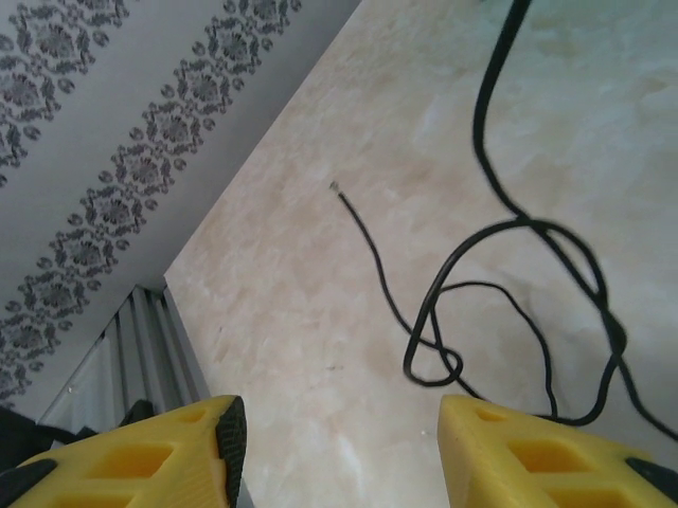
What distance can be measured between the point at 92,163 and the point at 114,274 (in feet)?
0.437

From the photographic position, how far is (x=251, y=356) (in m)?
0.273

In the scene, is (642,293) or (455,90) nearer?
(642,293)

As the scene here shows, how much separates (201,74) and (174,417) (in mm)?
483

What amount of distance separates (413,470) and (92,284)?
0.466m

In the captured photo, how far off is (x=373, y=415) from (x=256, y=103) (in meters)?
0.439

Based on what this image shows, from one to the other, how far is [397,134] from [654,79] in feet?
0.477

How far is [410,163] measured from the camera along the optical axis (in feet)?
0.848

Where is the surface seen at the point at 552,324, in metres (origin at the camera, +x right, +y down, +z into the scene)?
(0.078, 0.024, 0.153)

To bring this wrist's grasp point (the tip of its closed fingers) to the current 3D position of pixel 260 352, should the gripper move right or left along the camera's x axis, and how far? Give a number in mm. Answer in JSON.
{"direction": "left", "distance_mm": 51}

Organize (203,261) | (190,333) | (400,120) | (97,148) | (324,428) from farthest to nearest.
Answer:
(97,148) → (203,261) → (190,333) → (400,120) → (324,428)

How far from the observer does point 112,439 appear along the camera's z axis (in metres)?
0.071

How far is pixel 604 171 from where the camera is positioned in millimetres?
168

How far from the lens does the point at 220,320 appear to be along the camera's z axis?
32.4cm

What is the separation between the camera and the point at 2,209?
42.8cm

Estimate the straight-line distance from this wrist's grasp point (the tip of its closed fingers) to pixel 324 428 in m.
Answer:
0.118

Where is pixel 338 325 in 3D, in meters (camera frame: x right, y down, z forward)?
(0.000, 0.037, 0.231)

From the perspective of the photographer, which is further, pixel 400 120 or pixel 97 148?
pixel 97 148

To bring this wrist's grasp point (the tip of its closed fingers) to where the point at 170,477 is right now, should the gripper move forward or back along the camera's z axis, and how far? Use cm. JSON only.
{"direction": "back", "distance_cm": 3.3}

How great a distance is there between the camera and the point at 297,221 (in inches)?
12.61

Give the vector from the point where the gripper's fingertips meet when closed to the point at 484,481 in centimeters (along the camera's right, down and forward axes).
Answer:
(2.3, 0.0, -2.7)

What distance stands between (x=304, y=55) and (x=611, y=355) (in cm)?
50.5

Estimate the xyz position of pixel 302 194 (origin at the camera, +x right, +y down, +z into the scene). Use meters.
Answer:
(-0.030, -0.052, 0.337)

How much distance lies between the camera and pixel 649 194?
15.2 cm

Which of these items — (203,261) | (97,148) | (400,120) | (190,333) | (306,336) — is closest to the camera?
(306,336)

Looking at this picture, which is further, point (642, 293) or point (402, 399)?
point (402, 399)

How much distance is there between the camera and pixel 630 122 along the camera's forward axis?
0.170 m
